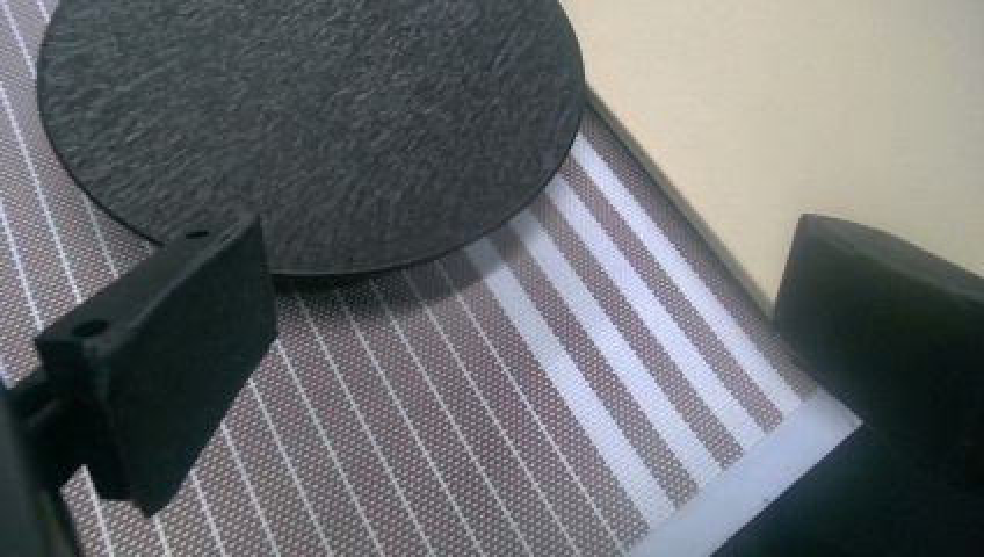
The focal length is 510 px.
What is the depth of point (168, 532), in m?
0.144
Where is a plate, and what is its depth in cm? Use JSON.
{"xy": [314, 119], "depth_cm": 20.1}
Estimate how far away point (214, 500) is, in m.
0.150
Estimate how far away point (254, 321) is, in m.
0.079
